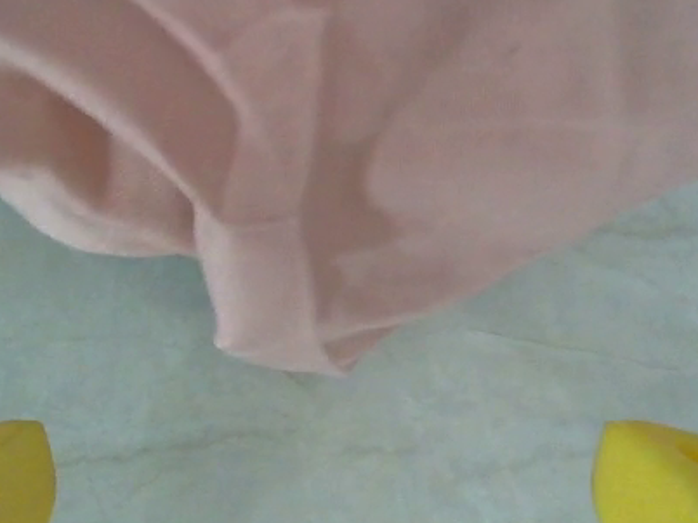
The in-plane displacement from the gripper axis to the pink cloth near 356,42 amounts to 0.6 cm to the right and 4.5 cm up.
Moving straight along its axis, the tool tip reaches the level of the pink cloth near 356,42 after 4.9 cm.
